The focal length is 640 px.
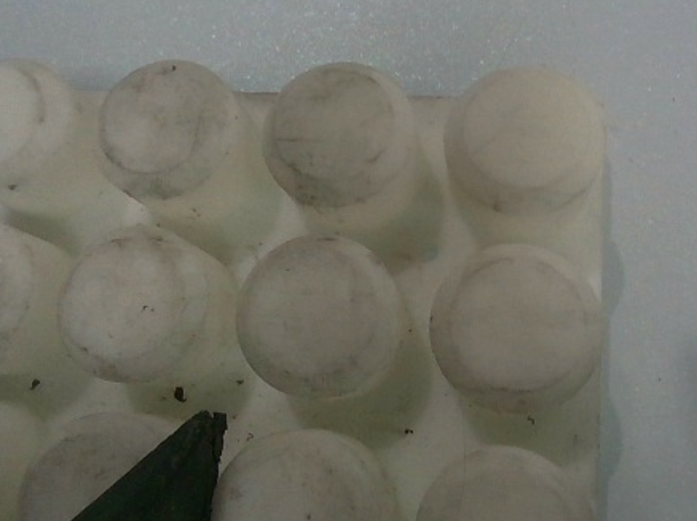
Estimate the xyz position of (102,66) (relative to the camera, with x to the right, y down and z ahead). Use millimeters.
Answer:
(-60, -48, 163)

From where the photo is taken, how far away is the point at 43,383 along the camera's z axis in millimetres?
128

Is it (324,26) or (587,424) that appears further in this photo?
(324,26)

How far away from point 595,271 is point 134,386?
9.0cm

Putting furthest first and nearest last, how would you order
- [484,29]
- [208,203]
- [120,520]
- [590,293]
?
[484,29] → [208,203] → [590,293] → [120,520]

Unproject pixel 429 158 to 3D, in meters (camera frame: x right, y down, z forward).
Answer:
(0.016, -0.020, 0.124)

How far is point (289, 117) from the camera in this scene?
110 mm

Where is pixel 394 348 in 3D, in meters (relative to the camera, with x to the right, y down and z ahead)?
(0.008, 0.014, 0.102)

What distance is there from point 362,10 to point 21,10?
8.9 cm

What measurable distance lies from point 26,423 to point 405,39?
0.375 feet

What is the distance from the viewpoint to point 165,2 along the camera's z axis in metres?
0.17

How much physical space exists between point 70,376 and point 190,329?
3.4 cm

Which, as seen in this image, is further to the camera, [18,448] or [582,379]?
[18,448]

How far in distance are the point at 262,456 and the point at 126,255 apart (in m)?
0.04

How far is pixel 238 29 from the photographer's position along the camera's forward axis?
15.9 cm

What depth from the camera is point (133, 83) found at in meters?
0.12

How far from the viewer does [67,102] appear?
12.5 cm

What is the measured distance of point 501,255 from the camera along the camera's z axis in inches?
3.87

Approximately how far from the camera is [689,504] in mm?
113

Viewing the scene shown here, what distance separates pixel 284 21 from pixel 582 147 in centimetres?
8.7

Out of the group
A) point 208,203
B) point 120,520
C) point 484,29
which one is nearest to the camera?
point 120,520

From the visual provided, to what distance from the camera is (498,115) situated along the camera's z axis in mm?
104

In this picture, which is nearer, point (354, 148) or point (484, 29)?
point (354, 148)
